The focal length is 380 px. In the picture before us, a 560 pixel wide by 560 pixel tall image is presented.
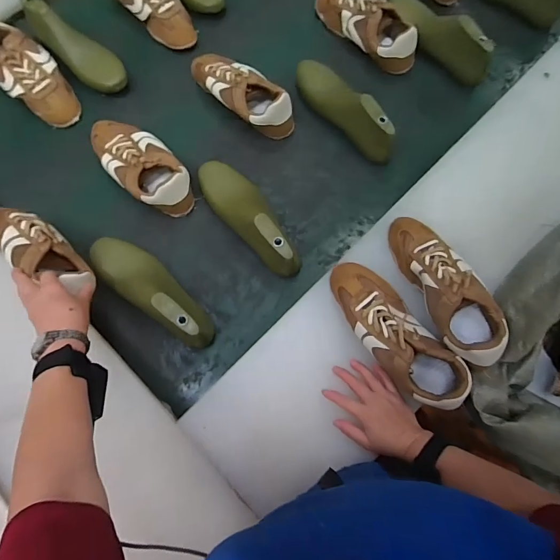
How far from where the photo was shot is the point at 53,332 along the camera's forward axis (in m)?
0.45

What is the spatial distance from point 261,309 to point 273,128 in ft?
1.15

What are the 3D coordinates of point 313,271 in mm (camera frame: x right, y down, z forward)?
(59, -14, 651)

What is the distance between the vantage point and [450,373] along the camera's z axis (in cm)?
56.4

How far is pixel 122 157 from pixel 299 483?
60.4 cm

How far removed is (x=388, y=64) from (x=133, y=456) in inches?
33.33

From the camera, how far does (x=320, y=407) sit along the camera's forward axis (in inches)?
22.01

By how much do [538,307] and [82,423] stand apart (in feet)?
1.90

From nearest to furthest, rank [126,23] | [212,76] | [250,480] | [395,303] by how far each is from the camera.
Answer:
[250,480], [395,303], [212,76], [126,23]

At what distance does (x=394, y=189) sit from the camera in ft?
2.25

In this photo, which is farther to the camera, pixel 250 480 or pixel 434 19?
pixel 434 19

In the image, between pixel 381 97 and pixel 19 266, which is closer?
pixel 19 266

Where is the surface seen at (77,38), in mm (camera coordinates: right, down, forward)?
(-391, -465, 725)

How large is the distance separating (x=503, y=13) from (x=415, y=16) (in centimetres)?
35.3

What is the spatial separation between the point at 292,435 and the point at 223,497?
125mm

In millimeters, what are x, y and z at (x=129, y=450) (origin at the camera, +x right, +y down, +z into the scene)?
(-217, 245, 542)

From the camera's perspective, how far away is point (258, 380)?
569mm

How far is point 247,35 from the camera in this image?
32.80 inches

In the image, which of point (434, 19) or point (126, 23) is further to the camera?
point (126, 23)

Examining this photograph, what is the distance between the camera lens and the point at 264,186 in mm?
708

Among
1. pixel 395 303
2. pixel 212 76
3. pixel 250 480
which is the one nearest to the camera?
pixel 250 480

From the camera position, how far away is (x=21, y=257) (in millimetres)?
542

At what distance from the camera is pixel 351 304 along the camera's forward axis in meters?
0.56
